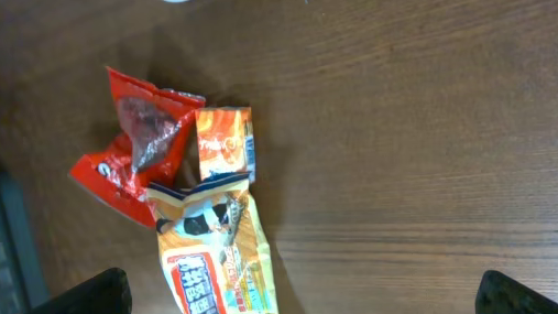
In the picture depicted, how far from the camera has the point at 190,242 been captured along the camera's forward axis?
13.51 inches

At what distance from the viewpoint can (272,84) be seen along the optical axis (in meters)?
0.345

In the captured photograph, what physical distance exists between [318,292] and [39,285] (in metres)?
0.467

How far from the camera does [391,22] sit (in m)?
0.287

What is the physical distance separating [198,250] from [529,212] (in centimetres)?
28.5

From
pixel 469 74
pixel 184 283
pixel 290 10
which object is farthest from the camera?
pixel 184 283

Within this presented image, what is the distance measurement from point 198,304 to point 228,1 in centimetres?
29.9

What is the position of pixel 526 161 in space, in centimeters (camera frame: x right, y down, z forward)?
(18.6, 0.3, 25.5)

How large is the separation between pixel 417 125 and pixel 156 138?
252 millimetres

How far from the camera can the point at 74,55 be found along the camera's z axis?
471 millimetres

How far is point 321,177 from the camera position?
335 millimetres

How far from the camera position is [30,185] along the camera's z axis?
1.827ft

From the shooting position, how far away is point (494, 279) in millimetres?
84

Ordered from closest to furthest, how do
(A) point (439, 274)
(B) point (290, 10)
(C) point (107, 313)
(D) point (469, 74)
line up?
(C) point (107, 313)
(D) point (469, 74)
(A) point (439, 274)
(B) point (290, 10)

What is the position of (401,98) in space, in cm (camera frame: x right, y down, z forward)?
(10.2, -4.9, 29.2)

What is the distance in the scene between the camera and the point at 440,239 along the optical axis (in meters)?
0.292

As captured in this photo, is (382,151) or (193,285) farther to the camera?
(193,285)

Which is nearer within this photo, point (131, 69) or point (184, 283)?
point (184, 283)

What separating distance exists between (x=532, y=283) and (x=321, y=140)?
205 mm

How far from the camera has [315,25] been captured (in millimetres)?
318

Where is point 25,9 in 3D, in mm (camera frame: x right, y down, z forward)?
(-343, -201, 505)

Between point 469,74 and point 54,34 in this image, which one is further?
point 54,34

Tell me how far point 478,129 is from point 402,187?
0.250 feet
